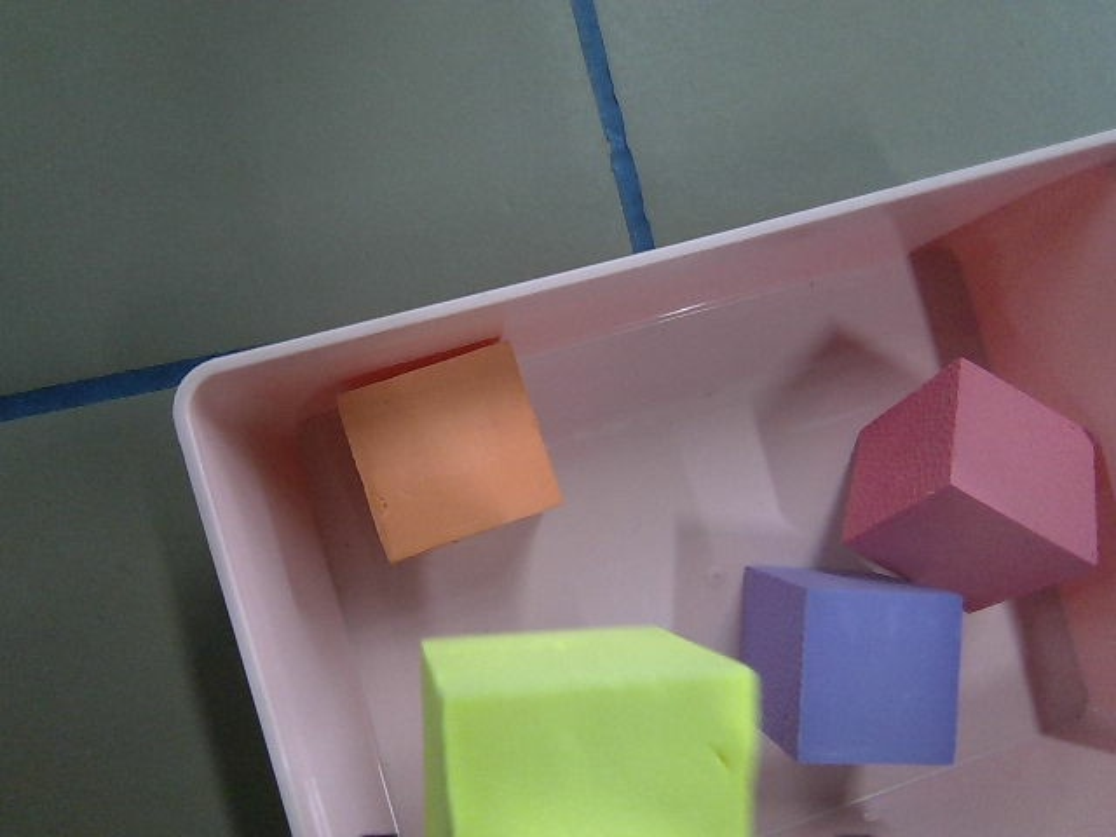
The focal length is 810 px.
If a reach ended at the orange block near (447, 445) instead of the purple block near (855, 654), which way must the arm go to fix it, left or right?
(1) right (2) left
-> (1)
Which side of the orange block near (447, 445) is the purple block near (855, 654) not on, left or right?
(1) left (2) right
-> (1)
